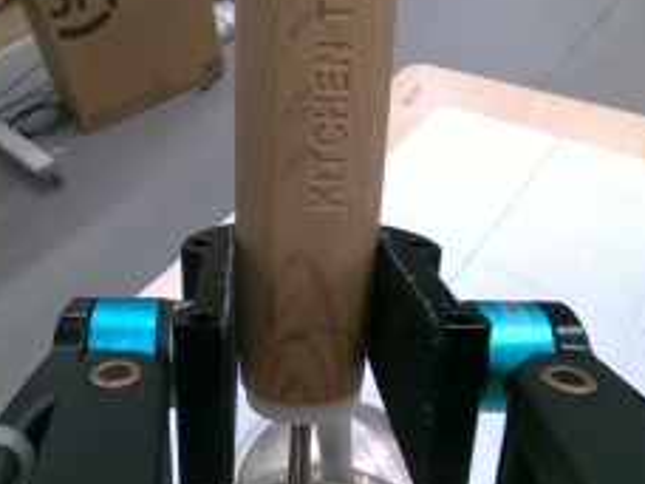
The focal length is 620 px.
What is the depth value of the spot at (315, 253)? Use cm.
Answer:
I'd say 9.6 centimetres.
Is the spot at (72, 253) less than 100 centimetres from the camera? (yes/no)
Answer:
no
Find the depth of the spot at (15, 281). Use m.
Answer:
The spot at (15, 281) sits about 1.425 metres away.
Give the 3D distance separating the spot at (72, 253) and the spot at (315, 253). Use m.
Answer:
roughly 1.535 metres
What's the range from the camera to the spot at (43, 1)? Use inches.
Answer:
Depth: 62.6 inches.
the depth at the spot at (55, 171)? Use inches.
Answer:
Roughly 65.3 inches.
